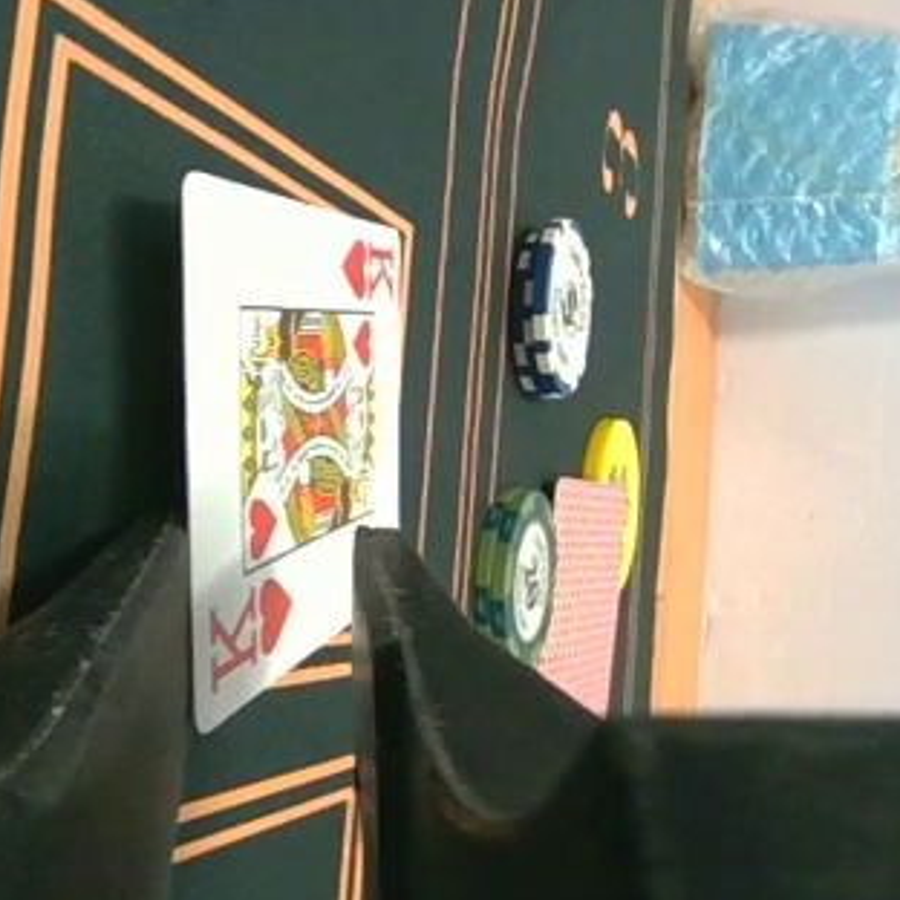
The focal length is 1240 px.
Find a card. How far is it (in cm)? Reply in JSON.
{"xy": [289, 266], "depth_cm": 15.9}
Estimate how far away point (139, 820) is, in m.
0.114
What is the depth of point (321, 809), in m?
0.195
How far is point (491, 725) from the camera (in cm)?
8.4
